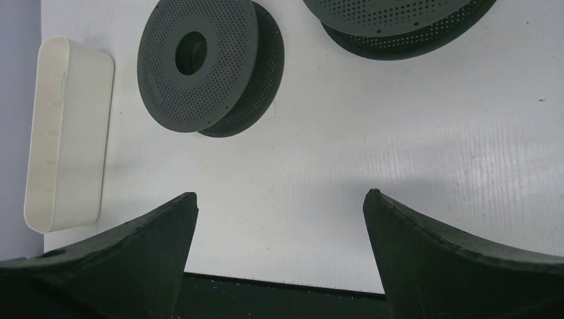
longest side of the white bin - 31.8 cm
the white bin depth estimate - 47.7 cm
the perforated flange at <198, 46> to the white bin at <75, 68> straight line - 25.3 cm
